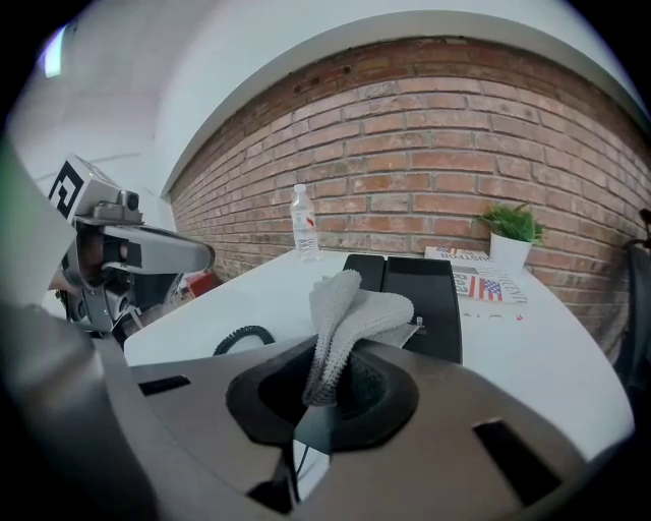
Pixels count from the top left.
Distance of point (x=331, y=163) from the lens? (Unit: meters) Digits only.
0.448
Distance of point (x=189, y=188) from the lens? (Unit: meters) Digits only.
1.032
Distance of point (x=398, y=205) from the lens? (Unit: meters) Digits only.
0.402
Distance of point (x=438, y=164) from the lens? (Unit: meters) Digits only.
0.311
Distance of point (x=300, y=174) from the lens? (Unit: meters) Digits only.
0.512
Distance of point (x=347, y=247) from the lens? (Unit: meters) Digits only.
0.523
